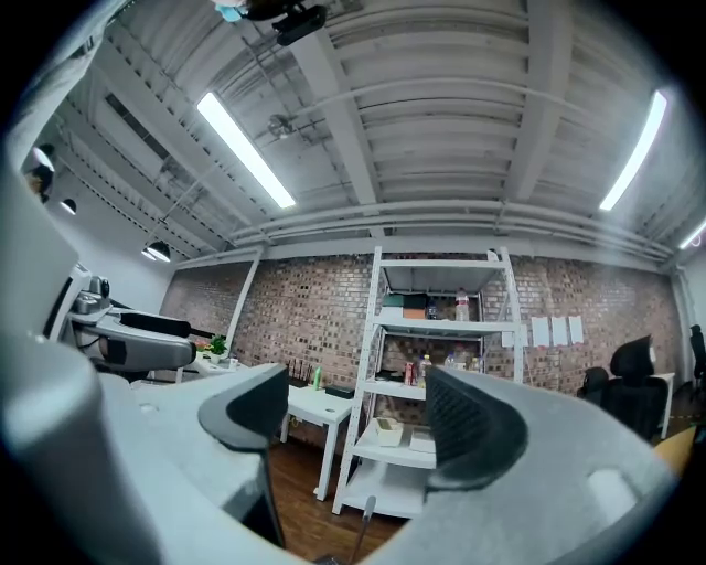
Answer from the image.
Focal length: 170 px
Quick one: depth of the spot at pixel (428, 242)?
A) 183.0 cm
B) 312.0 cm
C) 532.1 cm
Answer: A
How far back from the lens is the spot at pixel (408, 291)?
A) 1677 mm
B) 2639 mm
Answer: A
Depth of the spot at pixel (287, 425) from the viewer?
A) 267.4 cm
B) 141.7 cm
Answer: B
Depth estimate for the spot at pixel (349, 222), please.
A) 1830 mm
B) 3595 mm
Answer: A
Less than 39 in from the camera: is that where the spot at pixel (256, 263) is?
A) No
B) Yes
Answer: A
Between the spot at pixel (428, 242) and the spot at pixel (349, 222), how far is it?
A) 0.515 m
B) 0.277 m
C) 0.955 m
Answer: C
